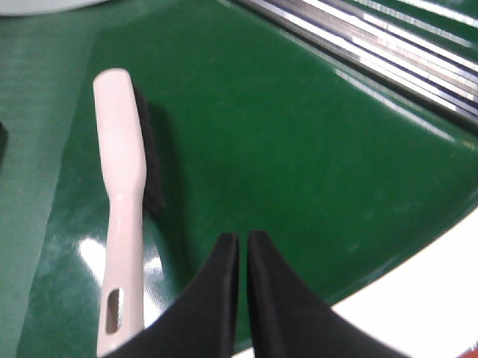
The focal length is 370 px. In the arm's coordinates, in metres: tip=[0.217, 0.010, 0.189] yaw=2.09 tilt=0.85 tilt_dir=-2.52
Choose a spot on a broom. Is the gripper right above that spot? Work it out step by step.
Broom: pixel (120, 171)
Going straight down, the gripper lands at: (239, 258)
Gap right in the image ≈ -0.104 m
Gap up in the image ≈ 0.098 m
Image right, in the arm's axes = (cos(yaw), sin(yaw)) = (cos(2.09), sin(2.09)) = (-0.496, 0.868)
Image up, in the arm's axes = (-sin(yaw), cos(yaw)) = (-0.868, -0.496)
Move = gap right × image right + gap up × image up = -0.104 × (-0.496, 0.868) + 0.098 × (-0.868, -0.496) = (-0.033, -0.139) m
Target = tip + move = (0.217, 0.010) + (-0.033, -0.139) = (0.184, -0.129) m
Length of the move = √((-0.033)² + (-0.139)²) = 0.143 m
Lined up (within 0.02 m)? 0.143 ≥ 0.02, so no
